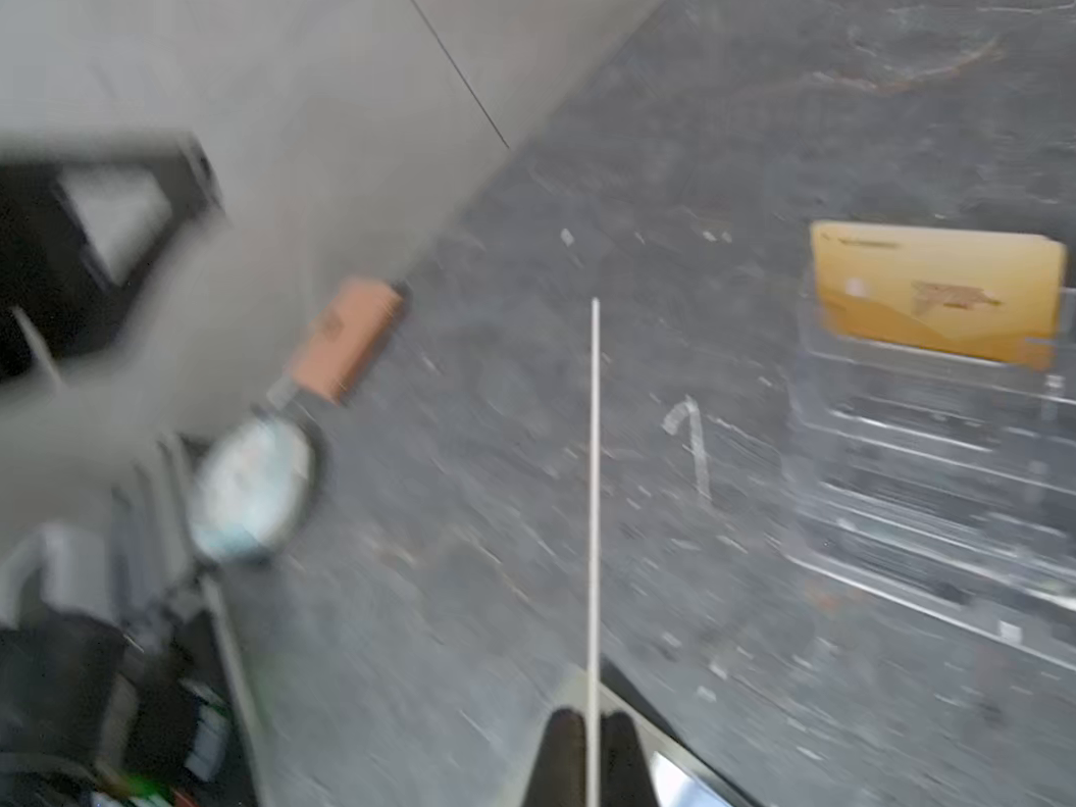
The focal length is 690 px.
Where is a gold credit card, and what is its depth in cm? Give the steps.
Position in the image: (942, 289)
Opposite edges: (923, 346), (941, 228)
Apparent size = sqrt((941 - 923)^2 + (346 - 228)^2) = 119 px
True size ≈ 4.6 cm
Depth = focal length * true size / apparent size = 690 * 4.6 / 119 = 26.7 cm
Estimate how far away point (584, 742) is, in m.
0.086
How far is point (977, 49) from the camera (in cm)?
46.7
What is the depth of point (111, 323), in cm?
19.1
